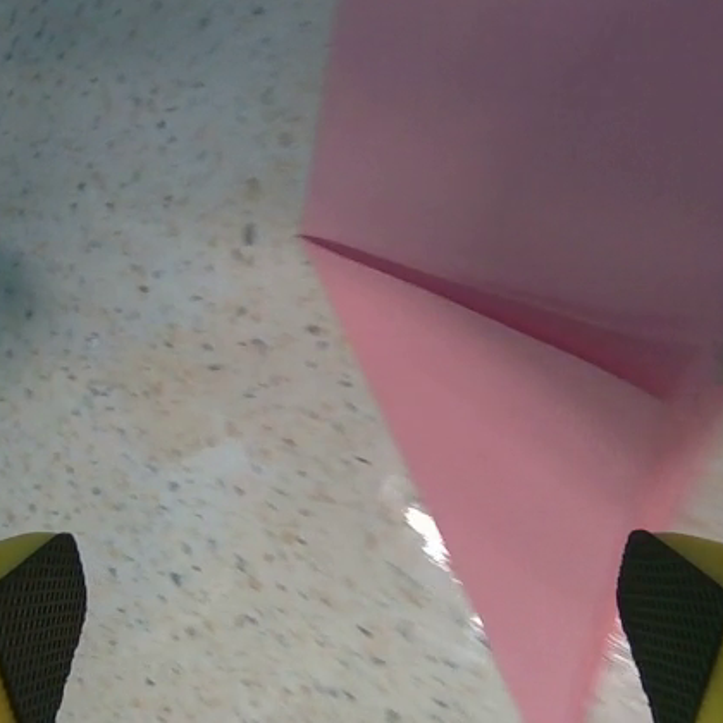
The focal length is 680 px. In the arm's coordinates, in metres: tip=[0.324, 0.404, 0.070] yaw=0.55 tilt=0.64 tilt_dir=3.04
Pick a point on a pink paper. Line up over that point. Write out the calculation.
Pink paper: at (574, 81)
Going straight down, the gripper lands at: (493, 456)
Offset right in the image ~ 0.017 m
Offset up in the image ~ 0.075 m
Image right, in the arm's axes = (cos(yaw), sin(yaw)) = (cos(0.55), sin(0.55)) = (0.853, 0.523)
Image up, in the arm's axes = (-sin(yaw), cos(yaw)) = (-0.523, 0.853)
Move = offset right * image right + offset up * image up = 0.017 * (0.853, 0.523) + 0.075 * (-0.523, 0.853) = (-0.025, 0.073) m
Target = tip + move = (0.324, 0.404) + (-0.025, 0.073) = (0.299, 0.477) m
Distance to move = sqrt((-0.025)**2 + 0.073**2) = 0.077 m
Already lined up (within 0.02 m)? 0.077 >= 0.02, so no
